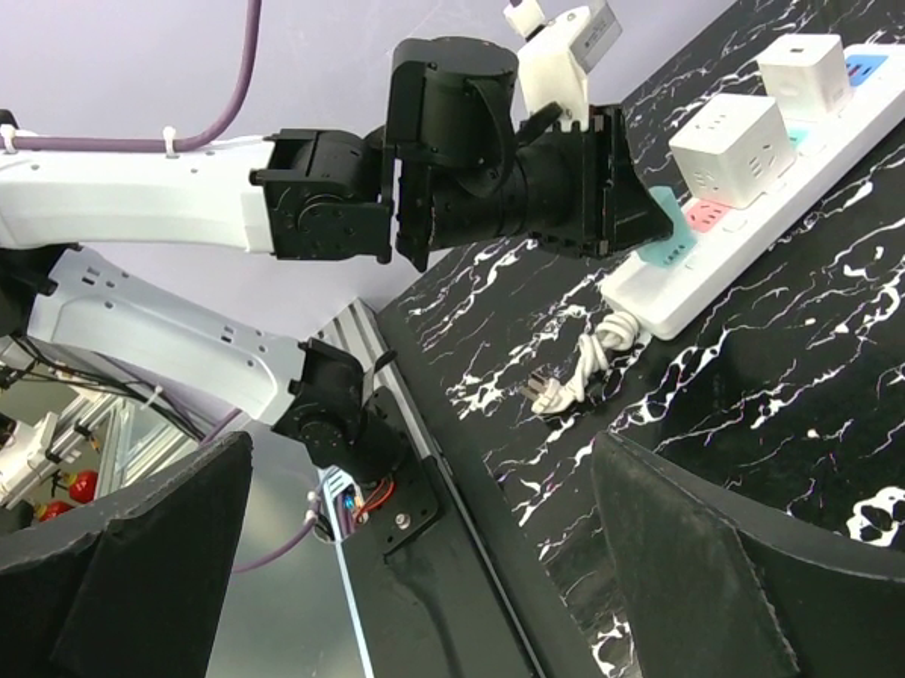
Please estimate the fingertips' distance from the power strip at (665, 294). 38.3 cm
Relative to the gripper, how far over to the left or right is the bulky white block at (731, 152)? Right: 22.8 cm
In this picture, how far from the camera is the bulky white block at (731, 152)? 43.4 cm
